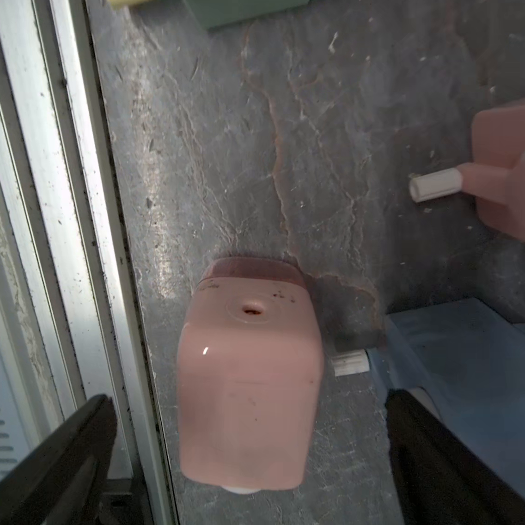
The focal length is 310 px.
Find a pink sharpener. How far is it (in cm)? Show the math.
Location: (250, 386)
Edge pixels: (177, 361), (320, 387)
Span in pixels = sqrt((320 - 177)^2 + (387 - 361)^2) = 145 px
Physical span: about 5.1 cm
Depth = focal length * physical span / span in pixels = 310 * 5.1 / 145 = 10.9 cm
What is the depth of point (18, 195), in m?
0.176
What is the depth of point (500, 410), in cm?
11.3
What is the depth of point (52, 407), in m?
0.213
